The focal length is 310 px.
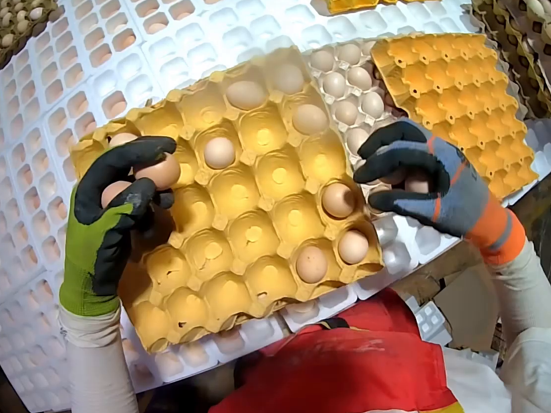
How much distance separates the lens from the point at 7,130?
0.467m

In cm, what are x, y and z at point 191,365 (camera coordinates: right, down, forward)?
(-15.0, 28.6, 48.1)

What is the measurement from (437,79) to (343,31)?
0.220 m

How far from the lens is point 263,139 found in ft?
1.126

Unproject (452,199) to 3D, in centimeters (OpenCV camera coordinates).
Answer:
(14.3, -0.7, 21.7)

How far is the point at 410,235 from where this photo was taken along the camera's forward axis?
0.485m

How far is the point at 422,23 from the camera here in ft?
1.618

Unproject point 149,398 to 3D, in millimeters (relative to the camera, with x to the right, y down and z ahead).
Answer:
(-601, 917, 1155)

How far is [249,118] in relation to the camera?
1.085 ft

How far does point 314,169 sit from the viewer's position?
0.344m

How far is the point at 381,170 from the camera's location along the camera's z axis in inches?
9.49

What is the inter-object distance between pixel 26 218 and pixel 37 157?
0.422 ft

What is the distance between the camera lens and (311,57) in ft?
1.508

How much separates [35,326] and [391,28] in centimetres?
96.4

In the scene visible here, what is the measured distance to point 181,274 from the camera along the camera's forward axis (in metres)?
0.340

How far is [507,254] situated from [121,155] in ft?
1.089
